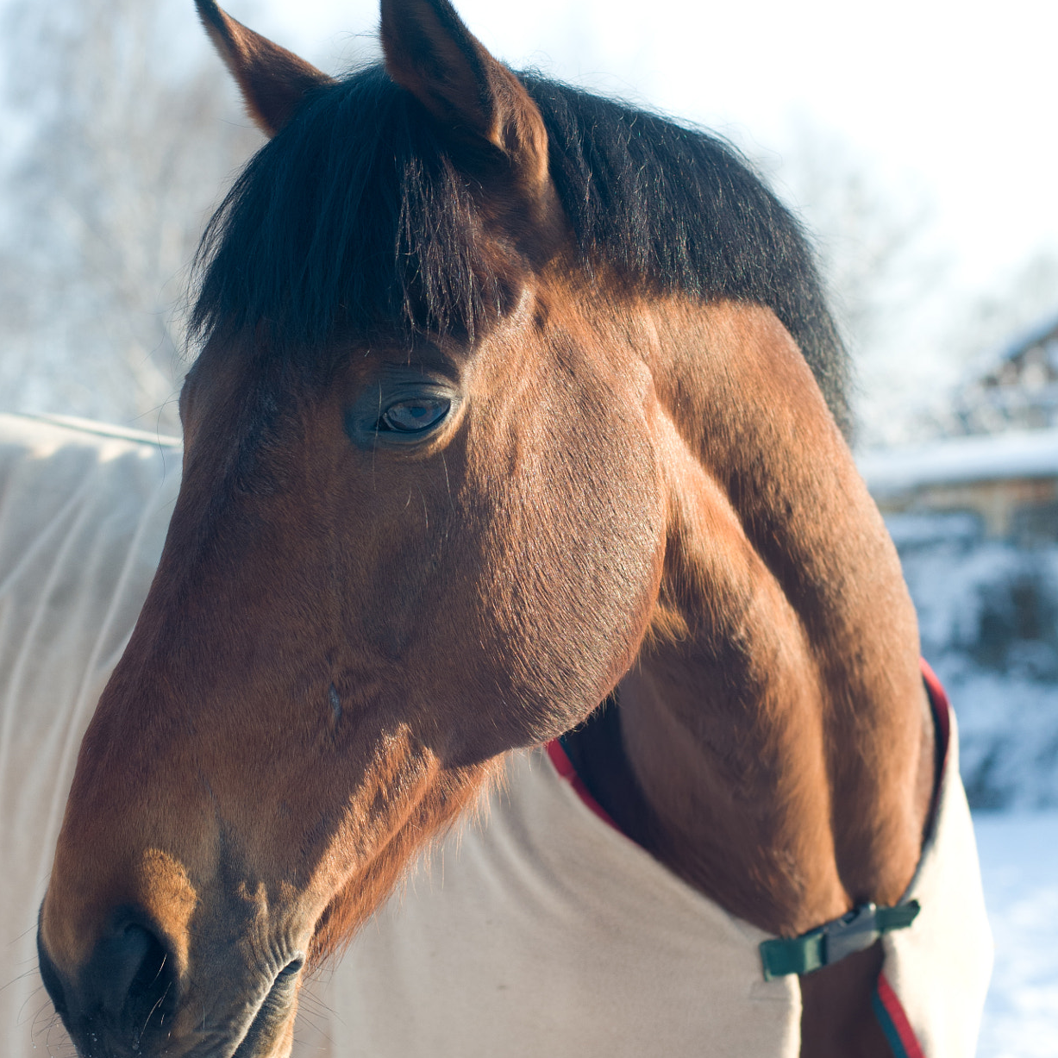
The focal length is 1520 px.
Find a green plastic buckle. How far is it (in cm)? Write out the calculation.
Pixel: (834, 940)
Edges: (761, 967), (919, 906)
Size in pixels = √((919 - 761)² + (967 - 906)²) = 169 px
True size ≈ 10.5 cm
Distance from the camera = focal length × true size / size in pixels = 1520 × 10.5 / 169 = 94.4 cm
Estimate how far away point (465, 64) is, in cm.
78.7
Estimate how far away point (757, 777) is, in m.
0.930
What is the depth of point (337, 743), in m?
0.759
